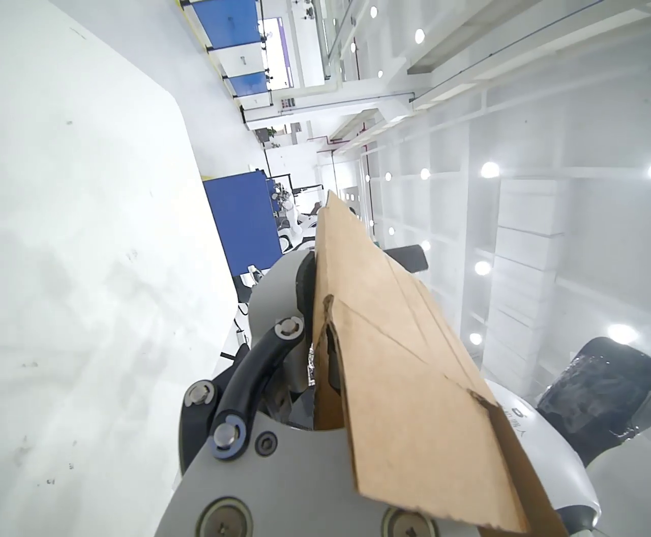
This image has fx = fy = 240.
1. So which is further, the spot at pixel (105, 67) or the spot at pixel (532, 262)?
spot at pixel (532, 262)
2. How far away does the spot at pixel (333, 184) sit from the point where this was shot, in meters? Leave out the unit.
8.02
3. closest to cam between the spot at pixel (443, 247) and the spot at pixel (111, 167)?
spot at pixel (111, 167)
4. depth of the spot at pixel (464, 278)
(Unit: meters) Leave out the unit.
6.21
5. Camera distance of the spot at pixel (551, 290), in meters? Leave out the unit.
4.54
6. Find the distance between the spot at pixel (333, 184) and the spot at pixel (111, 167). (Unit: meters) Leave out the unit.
8.25
